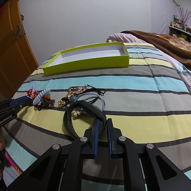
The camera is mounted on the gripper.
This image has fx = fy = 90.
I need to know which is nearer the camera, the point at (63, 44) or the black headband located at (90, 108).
the black headband located at (90, 108)
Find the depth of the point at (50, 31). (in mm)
927 millimeters
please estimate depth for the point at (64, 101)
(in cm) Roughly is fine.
17 centimeters
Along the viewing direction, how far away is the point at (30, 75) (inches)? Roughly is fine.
14 inches
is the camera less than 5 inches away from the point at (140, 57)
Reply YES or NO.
NO
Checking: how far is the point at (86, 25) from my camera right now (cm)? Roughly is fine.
101 centimeters
